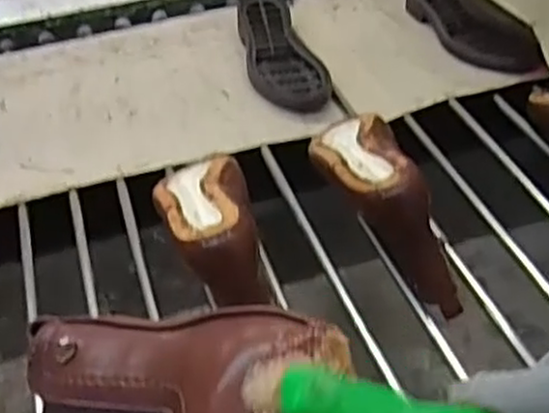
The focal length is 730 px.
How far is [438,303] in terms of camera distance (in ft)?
2.201

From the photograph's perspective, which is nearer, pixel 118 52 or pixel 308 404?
pixel 308 404

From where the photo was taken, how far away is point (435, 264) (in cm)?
67.5

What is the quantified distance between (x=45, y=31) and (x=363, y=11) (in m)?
0.482

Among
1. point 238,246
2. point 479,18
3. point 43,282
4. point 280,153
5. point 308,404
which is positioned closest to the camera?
point 308,404

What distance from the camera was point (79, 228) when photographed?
0.791m

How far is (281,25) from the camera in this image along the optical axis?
1.043 metres

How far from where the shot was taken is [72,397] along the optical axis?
25.1 centimetres

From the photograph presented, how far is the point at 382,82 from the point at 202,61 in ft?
0.833

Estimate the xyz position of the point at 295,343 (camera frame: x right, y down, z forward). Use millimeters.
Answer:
(6, 40, 210)

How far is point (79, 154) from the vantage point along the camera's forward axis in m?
0.880

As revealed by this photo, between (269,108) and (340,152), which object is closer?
(340,152)

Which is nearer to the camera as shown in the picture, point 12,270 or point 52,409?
point 52,409

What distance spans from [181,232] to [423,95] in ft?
1.470

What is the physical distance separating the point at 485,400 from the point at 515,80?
2.511ft

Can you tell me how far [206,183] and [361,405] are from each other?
518 mm

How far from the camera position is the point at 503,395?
0.212 meters

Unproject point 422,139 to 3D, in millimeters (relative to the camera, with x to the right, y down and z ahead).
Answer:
(177, -79, 880)

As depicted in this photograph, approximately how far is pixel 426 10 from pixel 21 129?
582 mm

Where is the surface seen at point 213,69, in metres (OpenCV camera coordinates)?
(-0.085, -0.188, 1.009)

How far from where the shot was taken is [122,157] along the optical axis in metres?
0.874

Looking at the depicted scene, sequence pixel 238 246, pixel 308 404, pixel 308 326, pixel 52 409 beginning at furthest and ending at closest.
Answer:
pixel 238 246
pixel 52 409
pixel 308 326
pixel 308 404

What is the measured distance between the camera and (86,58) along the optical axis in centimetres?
105.8
